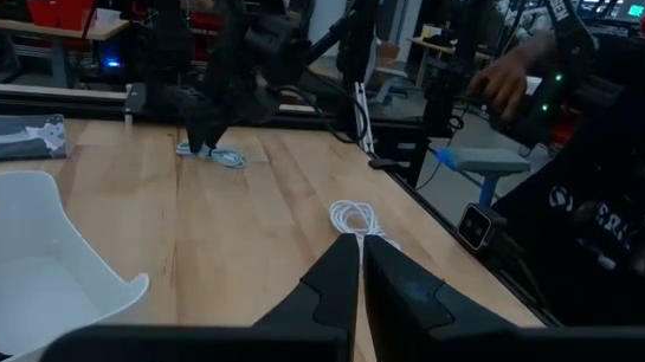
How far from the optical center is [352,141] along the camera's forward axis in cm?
79.9

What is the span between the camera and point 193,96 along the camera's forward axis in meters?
0.547

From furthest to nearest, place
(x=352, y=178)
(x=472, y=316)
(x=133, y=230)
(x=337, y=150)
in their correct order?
(x=337, y=150) → (x=352, y=178) → (x=133, y=230) → (x=472, y=316)

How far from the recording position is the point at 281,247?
0.426m

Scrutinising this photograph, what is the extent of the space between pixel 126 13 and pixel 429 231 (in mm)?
2598

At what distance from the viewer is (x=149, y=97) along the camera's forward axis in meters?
0.709

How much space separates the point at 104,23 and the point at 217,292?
2.382 m

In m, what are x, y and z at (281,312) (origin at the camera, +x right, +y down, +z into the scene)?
(-0.007, 0.022, 0.062)

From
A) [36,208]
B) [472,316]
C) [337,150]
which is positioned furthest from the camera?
[337,150]

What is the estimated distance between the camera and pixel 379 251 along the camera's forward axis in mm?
92

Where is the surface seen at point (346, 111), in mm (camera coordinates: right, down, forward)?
(51, -148, 826)

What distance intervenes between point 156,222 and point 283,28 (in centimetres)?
27.3

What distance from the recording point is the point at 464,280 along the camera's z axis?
42.8 cm

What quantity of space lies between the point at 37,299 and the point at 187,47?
1.562 ft

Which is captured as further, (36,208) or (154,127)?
(154,127)

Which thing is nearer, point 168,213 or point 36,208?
point 36,208

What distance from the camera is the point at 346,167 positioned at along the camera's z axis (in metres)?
0.674

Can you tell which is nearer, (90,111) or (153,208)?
(153,208)

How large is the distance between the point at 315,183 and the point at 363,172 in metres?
0.112

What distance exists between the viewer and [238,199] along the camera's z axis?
0.508m

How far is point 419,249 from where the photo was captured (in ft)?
1.547

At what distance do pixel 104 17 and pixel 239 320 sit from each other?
253.1cm

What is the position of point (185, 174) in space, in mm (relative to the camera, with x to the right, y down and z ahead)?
(-195, -9, 551)
